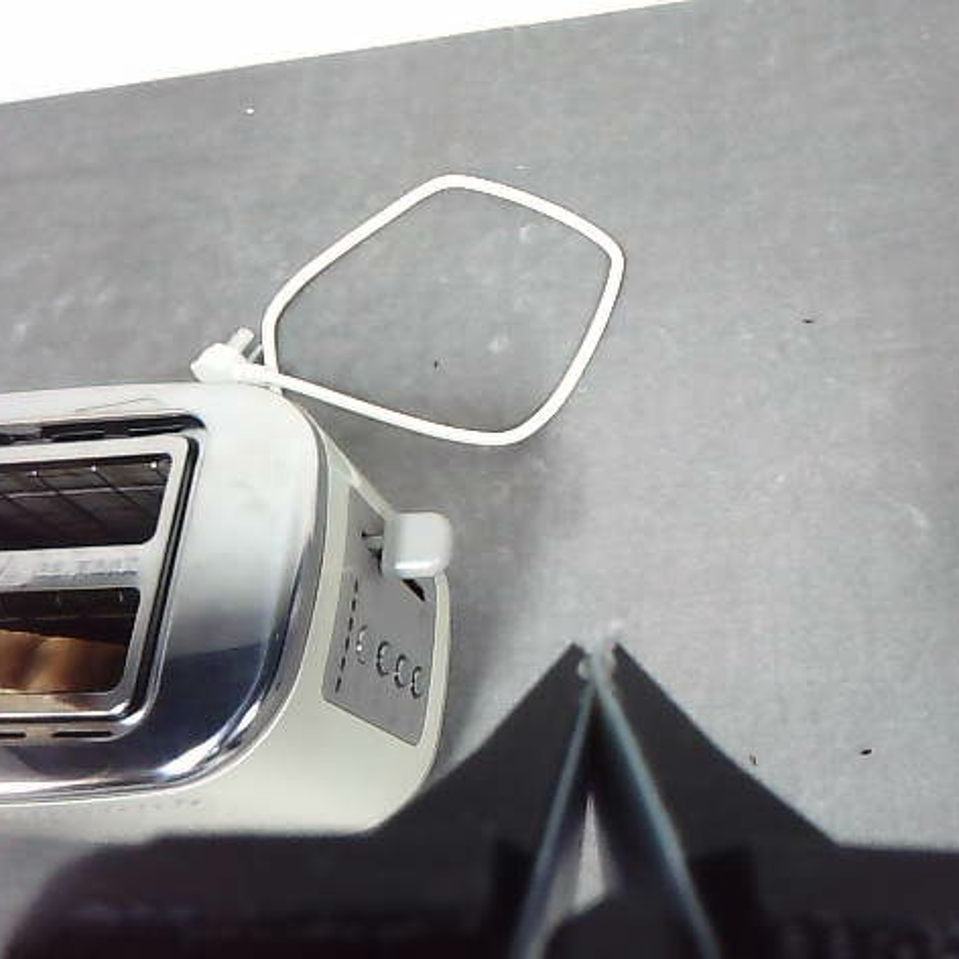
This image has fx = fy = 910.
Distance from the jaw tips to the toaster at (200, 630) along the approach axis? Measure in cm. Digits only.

15.5

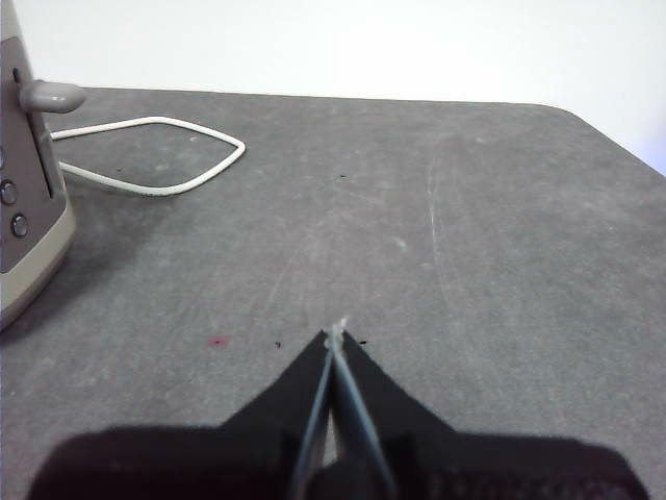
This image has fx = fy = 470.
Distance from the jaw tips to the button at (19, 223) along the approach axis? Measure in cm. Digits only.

13.8

